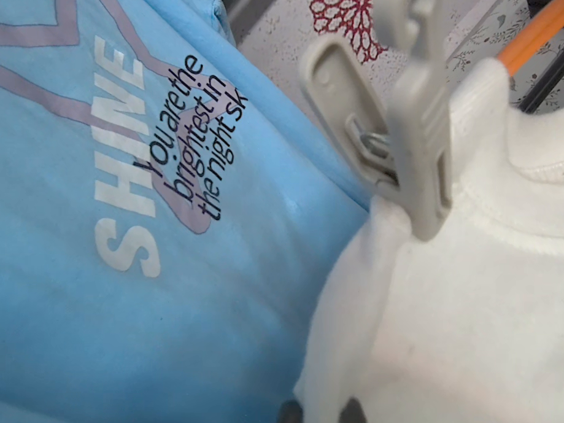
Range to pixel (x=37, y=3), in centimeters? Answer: 20.8
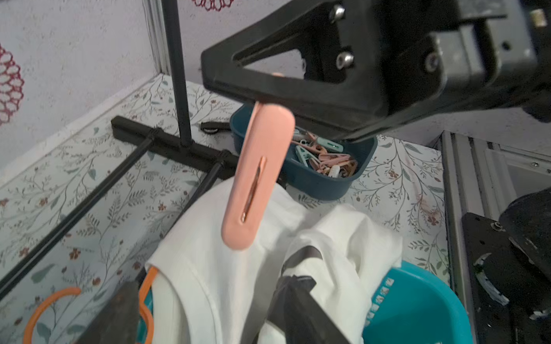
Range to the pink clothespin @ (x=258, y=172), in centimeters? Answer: 11.4
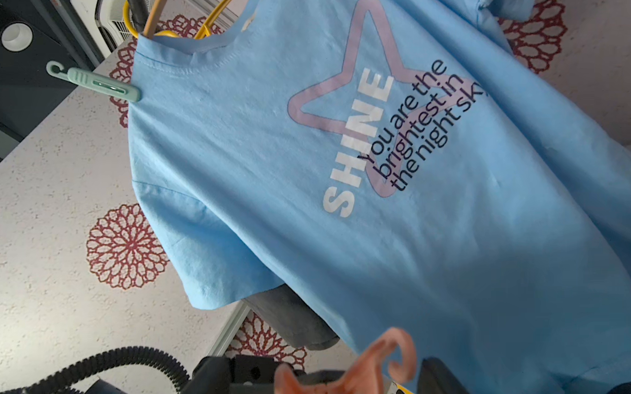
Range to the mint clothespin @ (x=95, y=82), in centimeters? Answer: 29.3
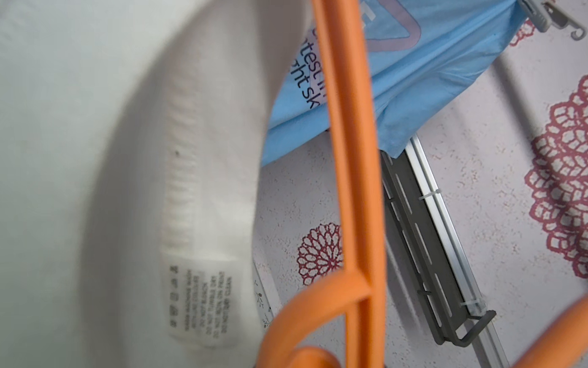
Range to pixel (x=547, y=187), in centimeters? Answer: 44.9
